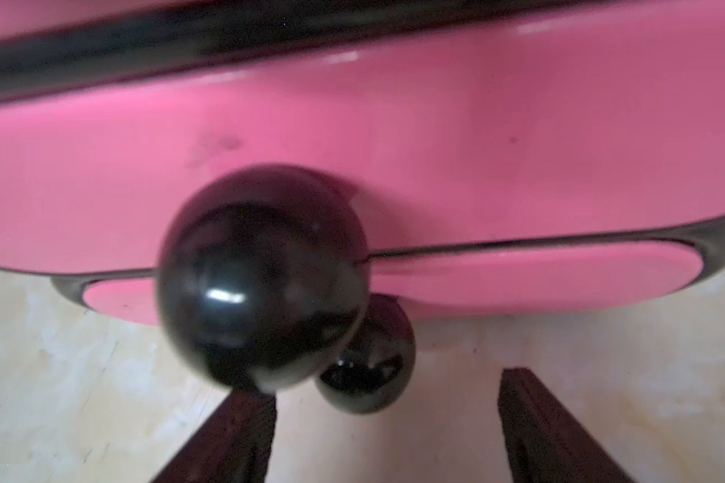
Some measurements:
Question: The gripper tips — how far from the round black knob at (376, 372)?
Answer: 7 millimeters

